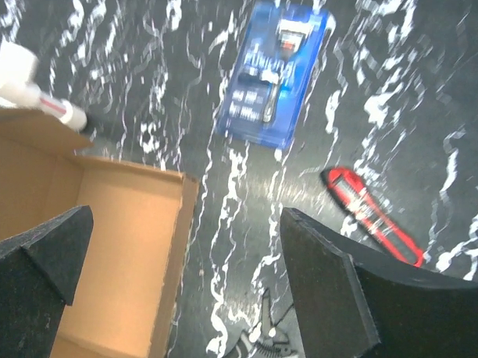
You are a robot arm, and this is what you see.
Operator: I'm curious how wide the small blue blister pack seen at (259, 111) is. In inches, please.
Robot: 4.0 in
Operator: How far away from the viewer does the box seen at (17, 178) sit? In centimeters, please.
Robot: 37.8 cm
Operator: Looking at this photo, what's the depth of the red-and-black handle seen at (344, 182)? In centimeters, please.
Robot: 40.4 cm
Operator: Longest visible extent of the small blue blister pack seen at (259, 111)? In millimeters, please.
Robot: 202 mm
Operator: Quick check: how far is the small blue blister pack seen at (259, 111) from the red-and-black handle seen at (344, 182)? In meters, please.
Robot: 0.142 m
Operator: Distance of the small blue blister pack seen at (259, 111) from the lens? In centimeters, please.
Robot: 45.6 cm
